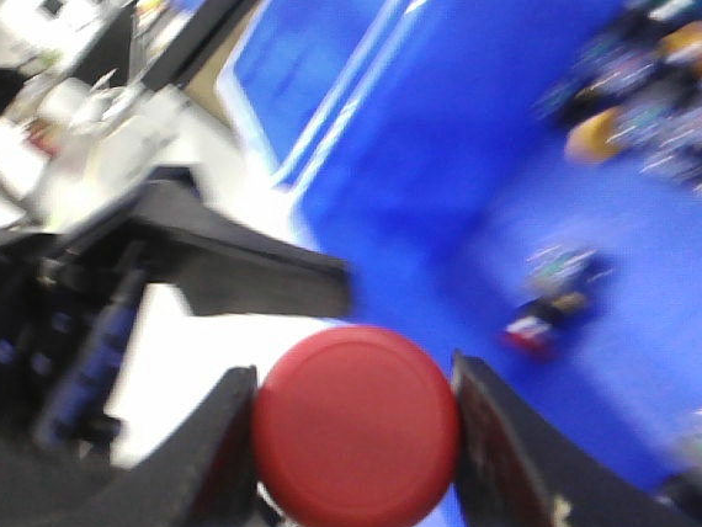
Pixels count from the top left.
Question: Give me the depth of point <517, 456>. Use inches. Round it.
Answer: 3 inches

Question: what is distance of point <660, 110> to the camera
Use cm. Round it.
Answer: 40 centimeters

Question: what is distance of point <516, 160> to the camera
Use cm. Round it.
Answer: 52 centimeters

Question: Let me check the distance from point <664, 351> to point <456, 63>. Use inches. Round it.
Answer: 10 inches

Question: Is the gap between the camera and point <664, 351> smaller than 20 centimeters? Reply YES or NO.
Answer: NO

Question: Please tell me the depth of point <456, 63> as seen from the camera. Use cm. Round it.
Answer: 46 centimeters

